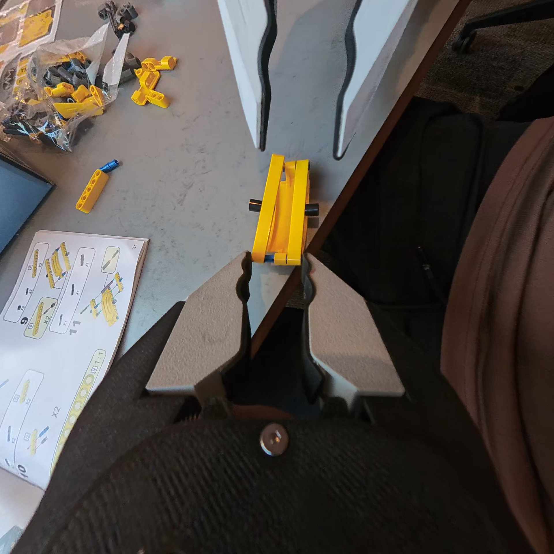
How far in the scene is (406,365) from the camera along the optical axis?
69mm

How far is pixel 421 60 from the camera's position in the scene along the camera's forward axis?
0.527 ft

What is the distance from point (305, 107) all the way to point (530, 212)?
0.589 ft

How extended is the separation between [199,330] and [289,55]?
231 millimetres

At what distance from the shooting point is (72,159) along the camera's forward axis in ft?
0.748

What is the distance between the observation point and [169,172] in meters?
0.195

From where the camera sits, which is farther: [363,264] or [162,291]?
[363,264]

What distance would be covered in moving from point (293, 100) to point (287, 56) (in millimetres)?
45

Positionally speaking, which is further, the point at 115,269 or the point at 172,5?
the point at 172,5

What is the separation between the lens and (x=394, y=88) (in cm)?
16.2

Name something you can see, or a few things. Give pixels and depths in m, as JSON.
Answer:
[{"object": "loose yellow beam", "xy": [92, 191], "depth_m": 0.203}, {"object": "dark box", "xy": [18, 198], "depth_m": 0.208}, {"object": "blue pin", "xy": [110, 164], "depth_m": 0.207}, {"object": "grey table", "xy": [185, 185], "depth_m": 0.188}, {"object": "open instruction booklet", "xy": [69, 314], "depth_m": 0.184}]

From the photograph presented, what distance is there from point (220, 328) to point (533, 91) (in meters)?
0.747

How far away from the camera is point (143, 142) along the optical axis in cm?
21.0

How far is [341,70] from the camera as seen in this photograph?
0.175 metres

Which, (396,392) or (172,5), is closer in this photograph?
(396,392)

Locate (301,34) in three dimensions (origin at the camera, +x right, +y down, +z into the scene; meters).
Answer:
(0.020, -0.200, 0.192)

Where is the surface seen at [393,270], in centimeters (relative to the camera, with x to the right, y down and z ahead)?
(11.0, -0.6, 22.0)

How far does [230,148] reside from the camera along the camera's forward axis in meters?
0.185
